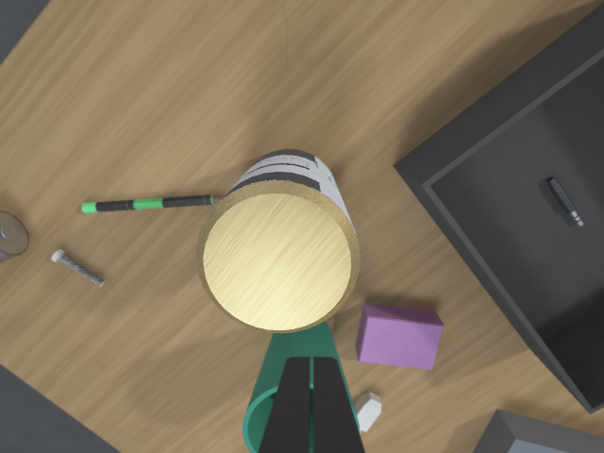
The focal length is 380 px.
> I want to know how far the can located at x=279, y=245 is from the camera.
0.148 m
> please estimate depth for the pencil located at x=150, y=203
0.262 m
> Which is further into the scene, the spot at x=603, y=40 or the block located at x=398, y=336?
the block located at x=398, y=336
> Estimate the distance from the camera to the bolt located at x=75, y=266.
0.278 m
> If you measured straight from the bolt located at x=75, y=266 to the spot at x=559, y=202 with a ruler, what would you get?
0.343 m
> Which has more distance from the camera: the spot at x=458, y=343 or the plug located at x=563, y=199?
the spot at x=458, y=343
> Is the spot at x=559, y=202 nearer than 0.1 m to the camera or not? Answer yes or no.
no
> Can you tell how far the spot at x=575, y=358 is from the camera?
0.268 m
